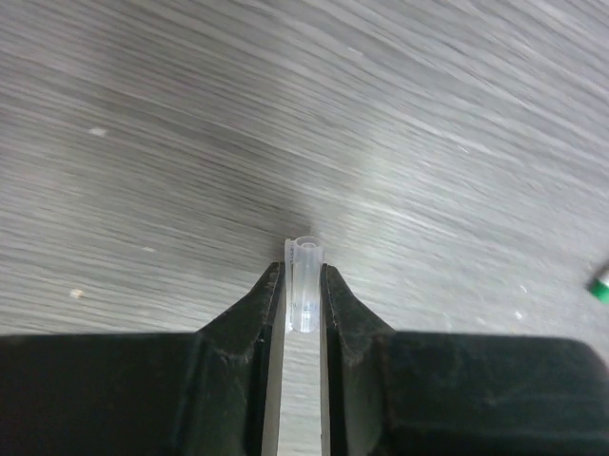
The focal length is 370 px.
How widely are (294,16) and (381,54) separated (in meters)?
0.031

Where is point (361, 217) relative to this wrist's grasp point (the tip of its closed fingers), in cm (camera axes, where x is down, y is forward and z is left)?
(-2.2, 0.2, -2.5)

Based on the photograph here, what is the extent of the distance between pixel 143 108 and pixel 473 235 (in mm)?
142

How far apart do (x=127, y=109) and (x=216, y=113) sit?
28mm

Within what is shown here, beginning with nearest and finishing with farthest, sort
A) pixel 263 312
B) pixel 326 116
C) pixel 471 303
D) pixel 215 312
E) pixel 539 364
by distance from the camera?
pixel 539 364 → pixel 263 312 → pixel 326 116 → pixel 215 312 → pixel 471 303

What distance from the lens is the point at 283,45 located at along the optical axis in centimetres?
11.8

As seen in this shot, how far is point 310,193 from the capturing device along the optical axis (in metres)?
0.143

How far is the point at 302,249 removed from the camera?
14.6 cm

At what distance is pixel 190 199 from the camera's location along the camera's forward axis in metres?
0.135

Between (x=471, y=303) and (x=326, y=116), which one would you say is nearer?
(x=326, y=116)

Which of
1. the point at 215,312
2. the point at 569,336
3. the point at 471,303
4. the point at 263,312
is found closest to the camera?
the point at 263,312

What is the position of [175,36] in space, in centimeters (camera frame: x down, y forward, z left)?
(-5.9, 11.2, 3.9)

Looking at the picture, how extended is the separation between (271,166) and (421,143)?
58 mm

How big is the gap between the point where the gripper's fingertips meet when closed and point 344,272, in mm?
23

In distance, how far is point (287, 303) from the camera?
6.10 inches

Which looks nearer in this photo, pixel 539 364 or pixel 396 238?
pixel 539 364

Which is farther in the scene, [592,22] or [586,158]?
[586,158]

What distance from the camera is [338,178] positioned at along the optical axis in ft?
0.466

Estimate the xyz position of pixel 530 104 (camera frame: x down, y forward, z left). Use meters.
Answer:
(-0.049, 0.143, -0.088)

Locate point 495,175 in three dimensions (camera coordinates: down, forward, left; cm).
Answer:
(-2.3, 15.4, -7.9)

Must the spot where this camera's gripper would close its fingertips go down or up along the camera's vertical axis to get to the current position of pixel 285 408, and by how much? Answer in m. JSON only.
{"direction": "down", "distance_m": 0.077}

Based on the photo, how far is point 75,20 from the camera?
10.6 cm

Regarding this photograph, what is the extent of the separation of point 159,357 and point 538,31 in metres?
0.160

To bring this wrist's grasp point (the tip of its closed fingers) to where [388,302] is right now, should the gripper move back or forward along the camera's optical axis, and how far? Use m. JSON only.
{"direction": "forward", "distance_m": 0.025}

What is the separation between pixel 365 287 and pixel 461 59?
98 millimetres

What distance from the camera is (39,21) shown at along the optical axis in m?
0.104

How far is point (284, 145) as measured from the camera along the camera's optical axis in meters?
0.133
